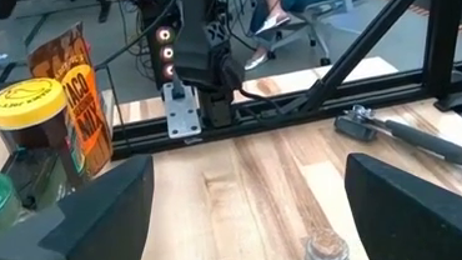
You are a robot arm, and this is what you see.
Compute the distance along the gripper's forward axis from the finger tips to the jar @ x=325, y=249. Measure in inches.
8 inches
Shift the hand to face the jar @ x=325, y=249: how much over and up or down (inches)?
3 inches to the right / 8 inches down
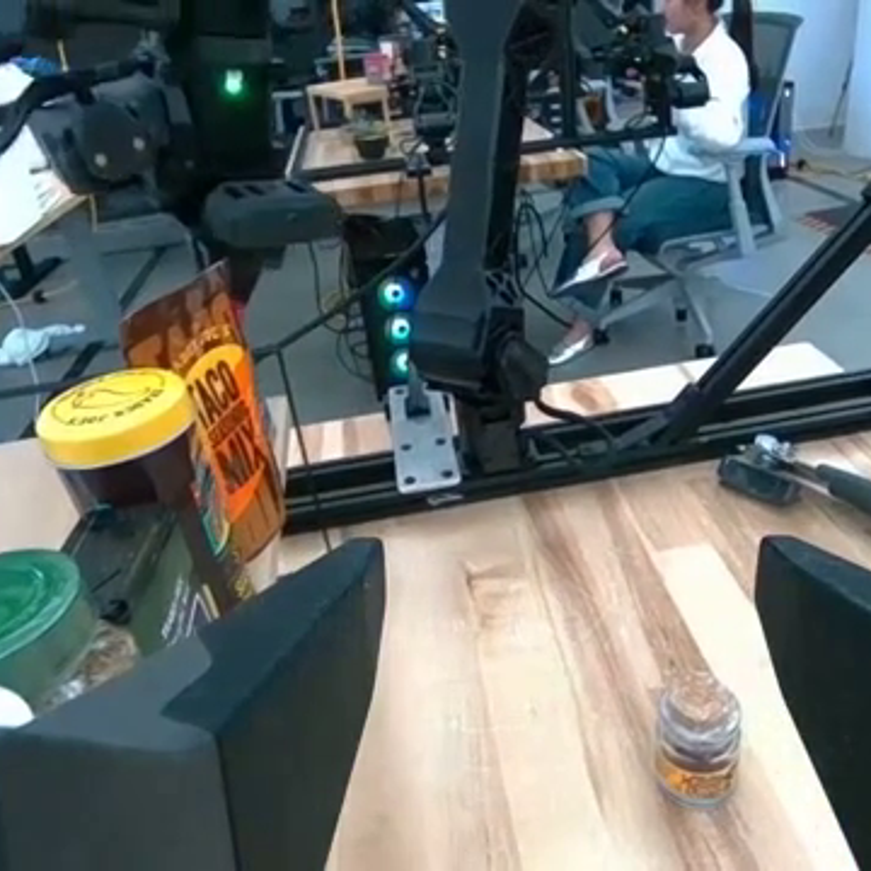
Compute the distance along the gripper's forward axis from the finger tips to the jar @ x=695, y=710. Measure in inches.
8 inches
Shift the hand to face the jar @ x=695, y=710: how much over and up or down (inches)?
3 inches to the right / 7 inches down
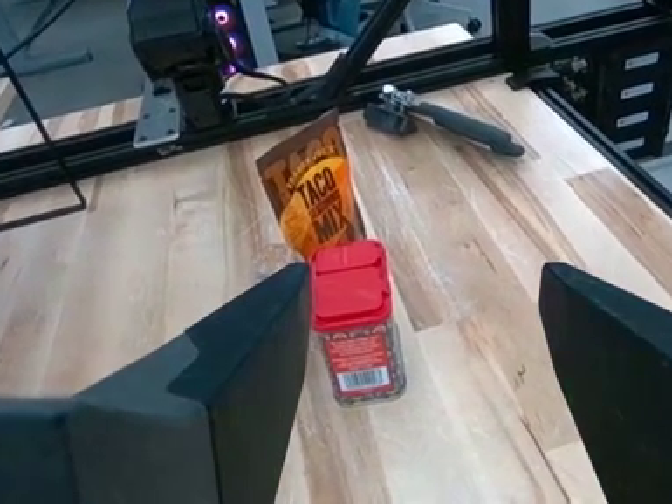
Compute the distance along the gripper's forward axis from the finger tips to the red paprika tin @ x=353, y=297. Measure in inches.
7 inches
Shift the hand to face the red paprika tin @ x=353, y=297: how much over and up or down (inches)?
1 inch to the left / 4 inches down
